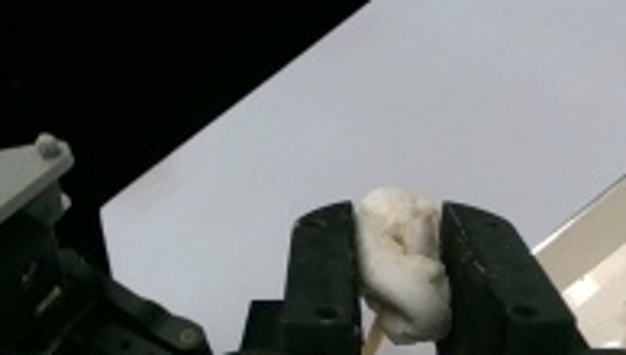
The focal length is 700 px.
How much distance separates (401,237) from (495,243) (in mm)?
14

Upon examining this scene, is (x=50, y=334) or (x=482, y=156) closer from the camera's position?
(x=50, y=334)

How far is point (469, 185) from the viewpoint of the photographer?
31.0cm

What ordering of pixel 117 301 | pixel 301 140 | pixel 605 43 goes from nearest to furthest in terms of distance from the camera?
pixel 117 301
pixel 605 43
pixel 301 140

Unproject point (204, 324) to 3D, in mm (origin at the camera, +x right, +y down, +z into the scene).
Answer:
(-54, 74, 349)

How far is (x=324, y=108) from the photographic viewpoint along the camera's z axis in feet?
1.477

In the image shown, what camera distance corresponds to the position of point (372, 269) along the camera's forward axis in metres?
0.093

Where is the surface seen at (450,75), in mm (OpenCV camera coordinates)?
(76, -56, 390)

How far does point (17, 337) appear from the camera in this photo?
0.204 meters

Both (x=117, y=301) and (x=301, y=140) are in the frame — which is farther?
(x=301, y=140)

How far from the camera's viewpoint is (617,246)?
23.4cm

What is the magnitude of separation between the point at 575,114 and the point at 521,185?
4.3 cm

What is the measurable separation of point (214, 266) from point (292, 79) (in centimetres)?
18.2

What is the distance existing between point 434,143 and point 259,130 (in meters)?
0.166

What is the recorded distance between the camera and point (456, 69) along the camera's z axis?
1.276 ft

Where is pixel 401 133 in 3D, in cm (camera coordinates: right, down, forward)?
(4.7, -2.3, 37.3)

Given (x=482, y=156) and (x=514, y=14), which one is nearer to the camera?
(x=482, y=156)

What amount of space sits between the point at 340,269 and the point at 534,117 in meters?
0.255

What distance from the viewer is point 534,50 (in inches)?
14.06

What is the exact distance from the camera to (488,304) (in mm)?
80

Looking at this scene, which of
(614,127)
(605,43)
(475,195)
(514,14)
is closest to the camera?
(614,127)

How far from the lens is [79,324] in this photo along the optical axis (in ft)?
0.696
